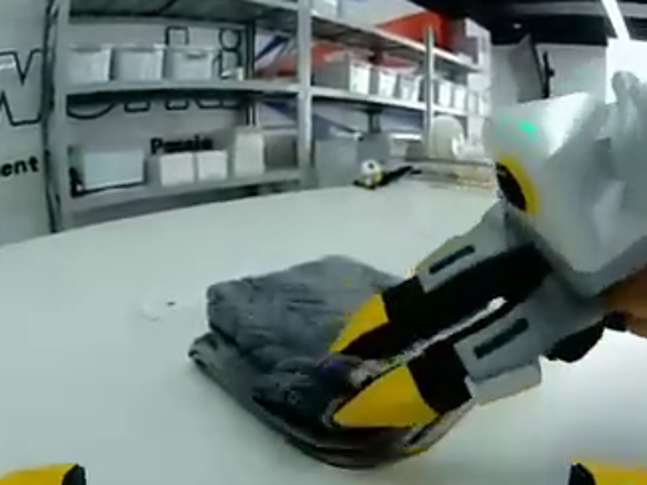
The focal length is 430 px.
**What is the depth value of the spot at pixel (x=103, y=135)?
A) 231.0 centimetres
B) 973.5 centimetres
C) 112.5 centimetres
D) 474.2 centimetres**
A)

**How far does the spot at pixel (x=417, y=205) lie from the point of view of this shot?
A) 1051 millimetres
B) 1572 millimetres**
A)

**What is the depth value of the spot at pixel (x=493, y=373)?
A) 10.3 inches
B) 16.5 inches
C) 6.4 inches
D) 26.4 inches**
C)

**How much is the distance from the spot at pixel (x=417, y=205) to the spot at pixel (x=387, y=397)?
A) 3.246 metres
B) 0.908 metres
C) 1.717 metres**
B)

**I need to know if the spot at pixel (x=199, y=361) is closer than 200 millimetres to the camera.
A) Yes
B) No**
B)

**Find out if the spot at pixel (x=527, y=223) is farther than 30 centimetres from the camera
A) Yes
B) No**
B)

